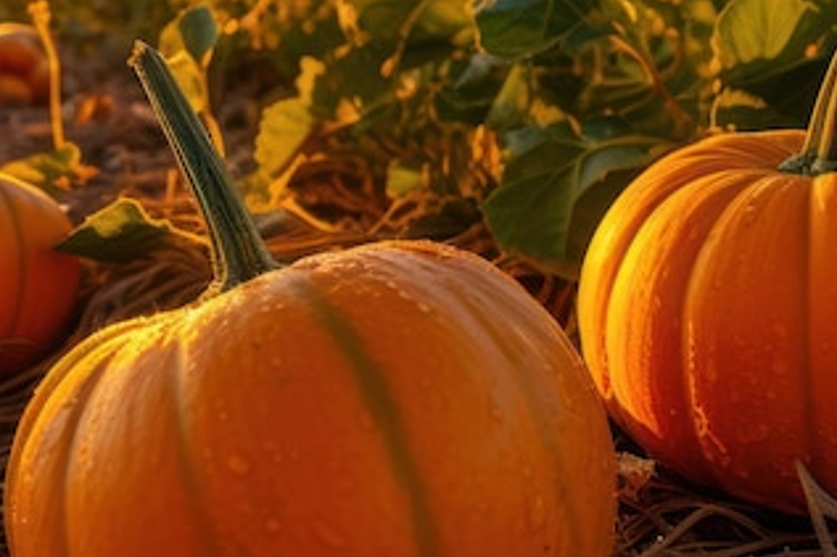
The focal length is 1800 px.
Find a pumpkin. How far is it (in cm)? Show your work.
Position in the image: (312, 468)
Edge pixels: (11, 473), (613, 458)
Apparent size = √((613 − 11)² + (473 − 458)²) = 602 px
Physical size ≈ 22.1 cm
Distance from the camera = focal length × physical size / apparent size = 1800 × 22.1 / 602 = 66.1 cm
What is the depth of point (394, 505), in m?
0.642
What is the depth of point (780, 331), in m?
0.801
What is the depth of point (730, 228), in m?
0.820
